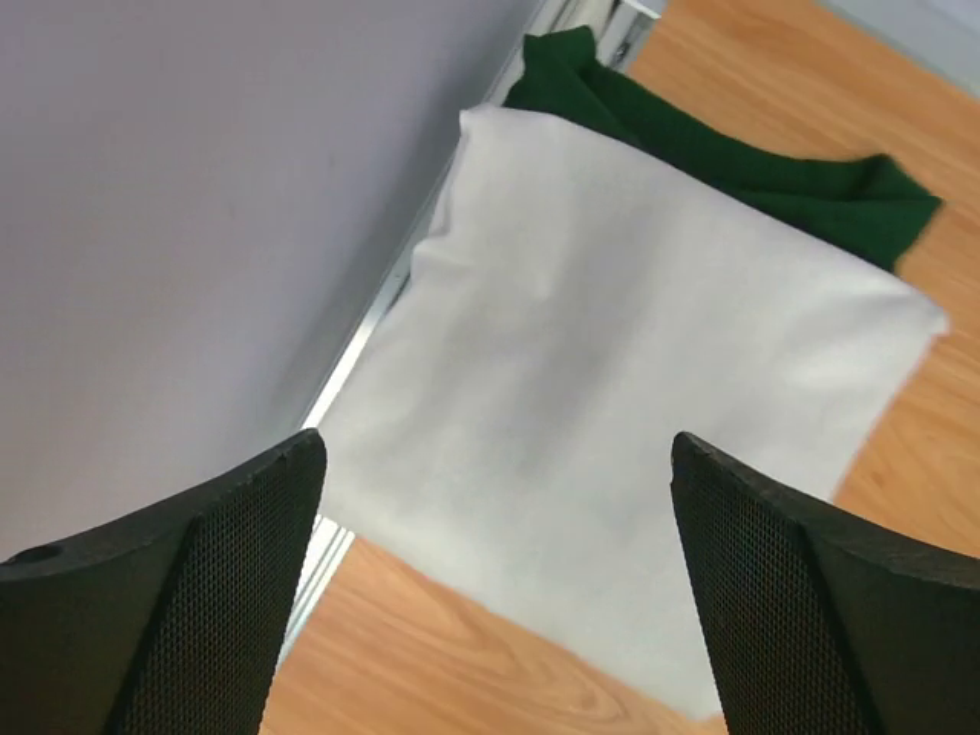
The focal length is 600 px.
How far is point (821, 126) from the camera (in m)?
0.272
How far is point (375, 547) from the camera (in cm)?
28.7
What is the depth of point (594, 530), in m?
0.236
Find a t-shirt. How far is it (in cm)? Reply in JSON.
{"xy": [862, 205], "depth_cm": 25.3}
